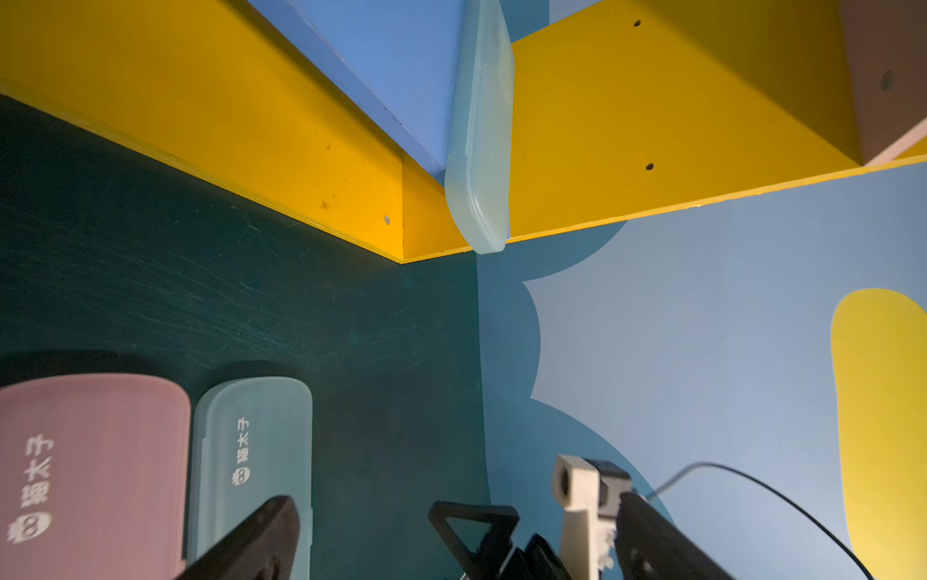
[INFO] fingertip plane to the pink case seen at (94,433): 51 mm
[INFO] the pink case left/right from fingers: 171 mm left
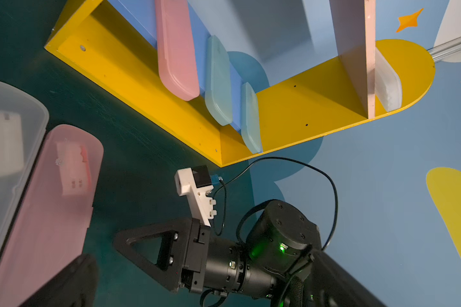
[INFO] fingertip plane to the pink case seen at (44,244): 100 mm
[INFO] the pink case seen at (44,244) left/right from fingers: 177 mm left
